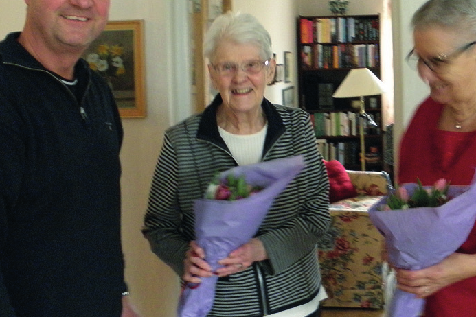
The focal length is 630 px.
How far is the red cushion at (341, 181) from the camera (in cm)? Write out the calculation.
Edge pixels: (334, 159), (341, 200)
Real span ~ 34.4 cm
Apparent span = sqrt((341 - 334)**2 + (200 - 159)**2) = 42 px
Depth = focal length * real span / apparent span = 630 * 34.4 / 42 = 516.0 cm
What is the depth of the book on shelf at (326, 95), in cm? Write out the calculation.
Edge pixels: (325, 83), (325, 108)
Real span ~ 33.7 cm
Apparent span = 108 - 83 = 25 px
Depth = focal length * real span / apparent span = 630 * 33.7 / 25 = 849.2 cm
